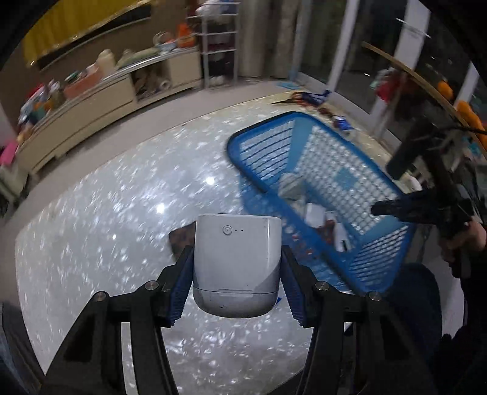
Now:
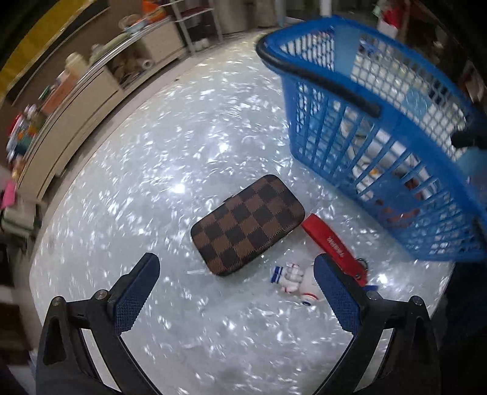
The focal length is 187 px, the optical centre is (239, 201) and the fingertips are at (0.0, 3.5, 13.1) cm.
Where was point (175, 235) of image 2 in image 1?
[157, 235]
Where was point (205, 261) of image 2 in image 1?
[174, 253]
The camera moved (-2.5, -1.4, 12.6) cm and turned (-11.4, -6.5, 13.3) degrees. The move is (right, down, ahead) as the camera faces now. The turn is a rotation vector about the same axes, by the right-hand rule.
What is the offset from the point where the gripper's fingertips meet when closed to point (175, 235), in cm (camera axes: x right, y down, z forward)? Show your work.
Same point in image 1: (157, 235)
Lens distortion: too large to triangulate
Depth ≈ 20.6 cm
Right of the camera ≈ -7.4 cm
Down from the camera ≈ 3.9 cm
From the fingertips = (right, down, depth) − fingertips = (-7.4, 3.9, 20.6) − (0.0, 3.5, 13.1) = (-7.4, 0.4, 7.5) cm
Between the fingers? no
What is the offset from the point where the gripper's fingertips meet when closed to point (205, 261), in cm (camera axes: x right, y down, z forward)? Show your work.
Same point in image 1: (174, 253)
Lens distortion: too large to triangulate
Depth ≈ 17.2 cm
Right of the camera ≈ -3.2 cm
Down from the camera ≈ 5.8 cm
From the fingertips = (right, down, depth) − fingertips = (-3.2, 5.8, 17.2) − (0.0, 3.5, 13.1) = (-3.2, 2.3, 4.1) cm
Between the fingers? no
